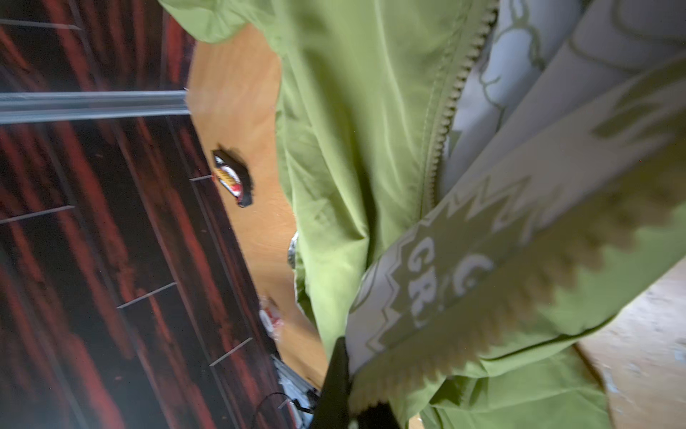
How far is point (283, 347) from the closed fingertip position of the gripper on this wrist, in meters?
0.626

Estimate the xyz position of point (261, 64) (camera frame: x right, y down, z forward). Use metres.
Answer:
(-0.114, -0.179, 0.308)

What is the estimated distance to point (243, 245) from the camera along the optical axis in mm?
618

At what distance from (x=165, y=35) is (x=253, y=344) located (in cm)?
72.9

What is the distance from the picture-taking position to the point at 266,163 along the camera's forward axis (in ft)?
1.257

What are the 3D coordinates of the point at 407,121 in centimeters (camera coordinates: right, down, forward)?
(3.5, -5.2, 14.6)

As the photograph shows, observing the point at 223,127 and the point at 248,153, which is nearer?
the point at 248,153

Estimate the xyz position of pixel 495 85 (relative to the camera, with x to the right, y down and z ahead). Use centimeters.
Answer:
(7.0, -5.7, 11.5)

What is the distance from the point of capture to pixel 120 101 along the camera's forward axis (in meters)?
0.567

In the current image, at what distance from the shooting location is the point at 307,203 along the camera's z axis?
0.664 feet

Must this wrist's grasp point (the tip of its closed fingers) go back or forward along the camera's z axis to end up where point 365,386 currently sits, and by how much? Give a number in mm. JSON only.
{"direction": "back", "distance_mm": 29}

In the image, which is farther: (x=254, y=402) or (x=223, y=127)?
(x=254, y=402)

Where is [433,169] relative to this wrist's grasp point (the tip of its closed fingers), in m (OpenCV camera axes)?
(0.052, -0.075, 0.052)

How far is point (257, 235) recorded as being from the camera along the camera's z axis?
51.7 cm

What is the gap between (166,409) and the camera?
0.569 m

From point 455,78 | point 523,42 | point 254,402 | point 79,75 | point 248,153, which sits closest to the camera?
point 523,42

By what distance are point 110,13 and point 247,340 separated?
0.722 metres

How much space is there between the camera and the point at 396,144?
0.510 ft

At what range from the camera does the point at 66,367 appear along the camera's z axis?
483 millimetres

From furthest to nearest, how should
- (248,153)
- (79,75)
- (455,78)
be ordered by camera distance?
(79,75) → (248,153) → (455,78)

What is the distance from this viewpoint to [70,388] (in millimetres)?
483

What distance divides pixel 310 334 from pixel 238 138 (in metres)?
0.374

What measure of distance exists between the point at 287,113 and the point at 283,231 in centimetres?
23.7

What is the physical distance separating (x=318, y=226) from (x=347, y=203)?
0.034m

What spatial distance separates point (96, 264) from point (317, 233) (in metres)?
0.631

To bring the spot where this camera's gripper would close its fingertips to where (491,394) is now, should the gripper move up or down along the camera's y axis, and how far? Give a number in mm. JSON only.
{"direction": "down", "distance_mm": 75}

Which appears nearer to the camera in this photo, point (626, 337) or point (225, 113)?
point (626, 337)
